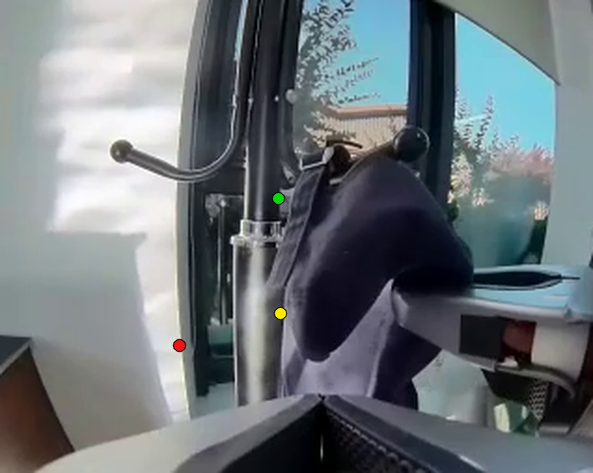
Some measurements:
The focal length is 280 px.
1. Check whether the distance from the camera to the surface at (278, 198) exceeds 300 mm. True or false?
false
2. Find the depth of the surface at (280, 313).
250 mm
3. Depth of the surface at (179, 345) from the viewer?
479 mm
